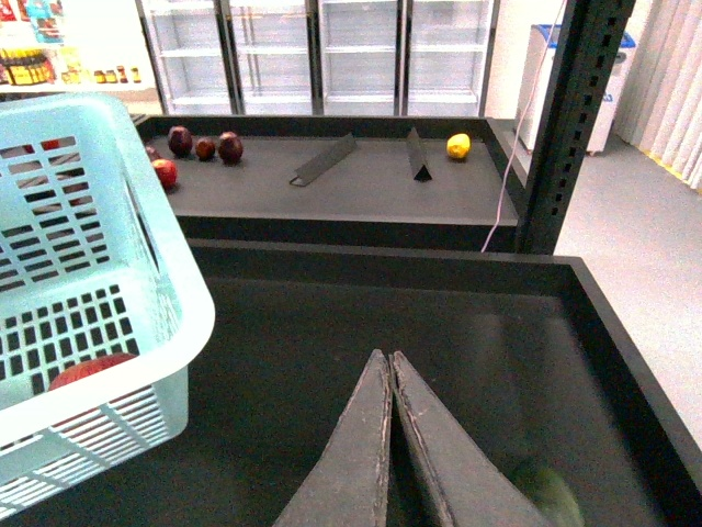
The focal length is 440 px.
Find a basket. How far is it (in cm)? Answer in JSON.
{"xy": [166, 276], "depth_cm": 25.4}
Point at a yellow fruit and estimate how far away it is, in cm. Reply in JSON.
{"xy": [457, 146], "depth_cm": 125.0}
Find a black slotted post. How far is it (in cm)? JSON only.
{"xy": [570, 122], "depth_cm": 61.3}
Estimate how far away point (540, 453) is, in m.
0.51
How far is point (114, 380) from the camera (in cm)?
20.2
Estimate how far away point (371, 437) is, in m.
0.07
